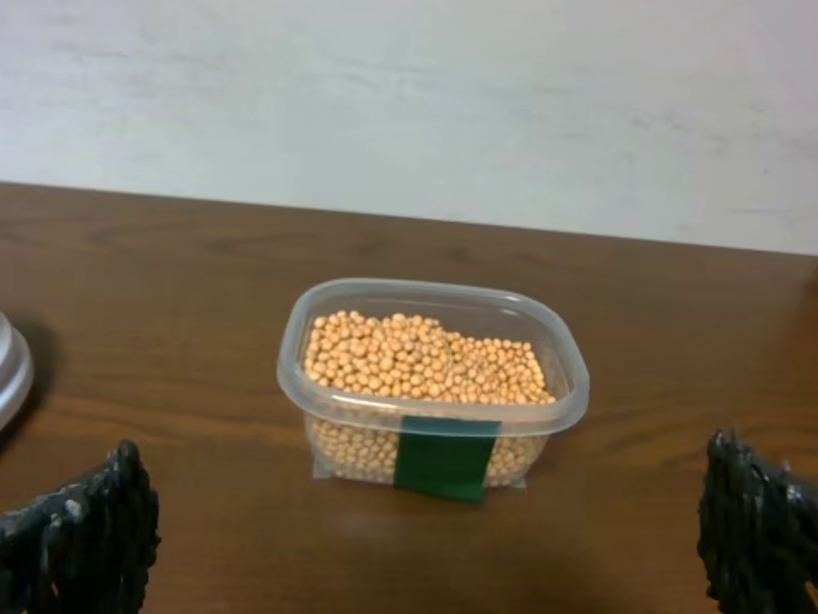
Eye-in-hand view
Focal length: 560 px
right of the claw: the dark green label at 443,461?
yes

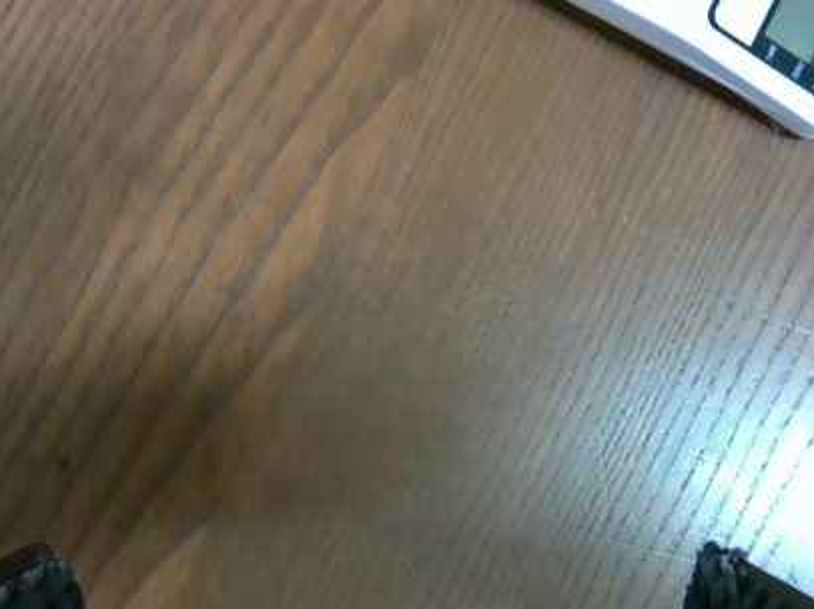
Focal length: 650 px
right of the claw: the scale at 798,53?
yes

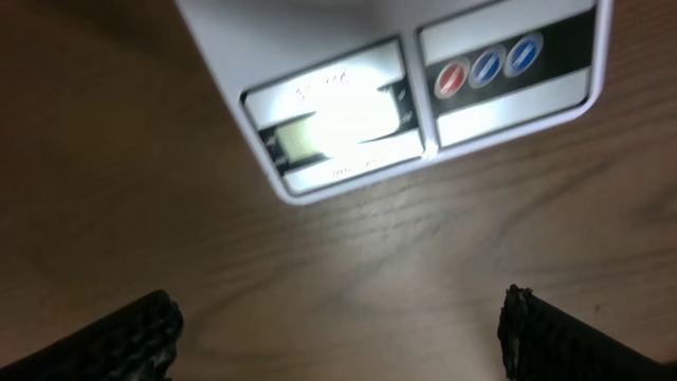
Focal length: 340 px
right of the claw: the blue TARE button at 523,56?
yes

